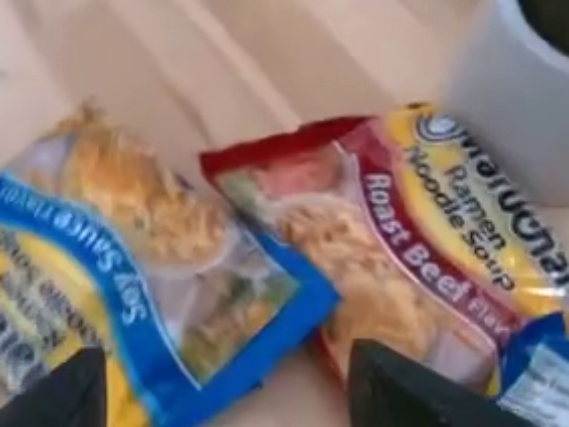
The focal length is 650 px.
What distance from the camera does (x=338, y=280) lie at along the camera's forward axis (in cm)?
25.7

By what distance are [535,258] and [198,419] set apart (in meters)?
0.145

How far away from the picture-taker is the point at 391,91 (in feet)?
1.173

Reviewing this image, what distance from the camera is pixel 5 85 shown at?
1.066 feet

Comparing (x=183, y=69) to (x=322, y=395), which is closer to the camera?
(x=322, y=395)

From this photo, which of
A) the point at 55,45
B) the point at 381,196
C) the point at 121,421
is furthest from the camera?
the point at 55,45

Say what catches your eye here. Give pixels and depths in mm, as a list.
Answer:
- red packet [435,234]: 270 mm
- blue packet [103,282]: 243 mm

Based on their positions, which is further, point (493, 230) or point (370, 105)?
point (370, 105)

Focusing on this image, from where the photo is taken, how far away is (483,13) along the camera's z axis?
0.988 feet

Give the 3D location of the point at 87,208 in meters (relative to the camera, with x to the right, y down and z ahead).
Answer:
(-0.079, -0.002, 0.256)

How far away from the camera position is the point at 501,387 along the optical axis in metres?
0.243

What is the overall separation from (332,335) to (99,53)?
198 mm

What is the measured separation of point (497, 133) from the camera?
307mm

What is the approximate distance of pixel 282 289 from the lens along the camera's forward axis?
253mm

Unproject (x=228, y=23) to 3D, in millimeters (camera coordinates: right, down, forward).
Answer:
(-33, -103, 369)

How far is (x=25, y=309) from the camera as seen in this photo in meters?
0.236

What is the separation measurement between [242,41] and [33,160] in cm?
14.3

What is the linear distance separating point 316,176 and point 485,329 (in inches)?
3.45
